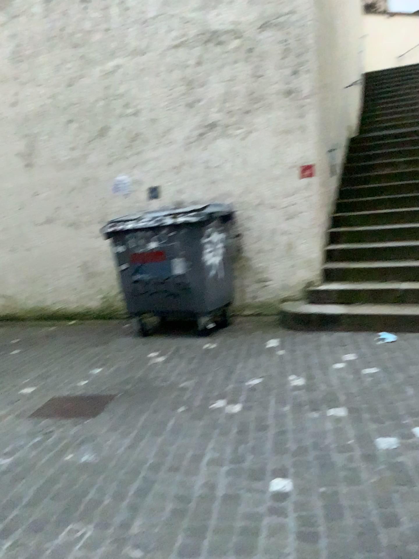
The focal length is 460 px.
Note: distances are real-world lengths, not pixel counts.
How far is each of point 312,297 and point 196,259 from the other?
1.23m

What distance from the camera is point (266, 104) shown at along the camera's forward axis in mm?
4855

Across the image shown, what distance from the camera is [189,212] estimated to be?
474cm

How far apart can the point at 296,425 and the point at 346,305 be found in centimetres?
200

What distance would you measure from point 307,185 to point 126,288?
219 cm

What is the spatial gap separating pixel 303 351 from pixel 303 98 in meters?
2.57

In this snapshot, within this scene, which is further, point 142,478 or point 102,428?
point 102,428

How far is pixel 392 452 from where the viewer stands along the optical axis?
2.35 meters

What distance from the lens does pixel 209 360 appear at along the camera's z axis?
154 inches

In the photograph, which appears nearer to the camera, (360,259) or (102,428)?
(102,428)

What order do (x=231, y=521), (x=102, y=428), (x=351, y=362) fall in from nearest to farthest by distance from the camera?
(x=231, y=521)
(x=102, y=428)
(x=351, y=362)

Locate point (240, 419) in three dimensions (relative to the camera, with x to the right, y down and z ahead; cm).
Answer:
(19, 89, 282)

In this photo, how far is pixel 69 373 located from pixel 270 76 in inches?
140

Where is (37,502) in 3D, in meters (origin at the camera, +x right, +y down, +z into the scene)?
(-0.83, 1.11, 2.24)

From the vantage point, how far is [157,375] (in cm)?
370

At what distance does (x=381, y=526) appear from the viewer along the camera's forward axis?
187cm

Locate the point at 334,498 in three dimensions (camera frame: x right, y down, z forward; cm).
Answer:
(56, 100, 206)

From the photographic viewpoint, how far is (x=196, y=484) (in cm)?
225

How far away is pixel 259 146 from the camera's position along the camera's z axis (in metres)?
4.90

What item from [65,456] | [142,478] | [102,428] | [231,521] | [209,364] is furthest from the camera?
[209,364]

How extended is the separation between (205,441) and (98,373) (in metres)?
1.56

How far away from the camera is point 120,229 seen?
4891 millimetres

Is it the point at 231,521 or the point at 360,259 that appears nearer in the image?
the point at 231,521
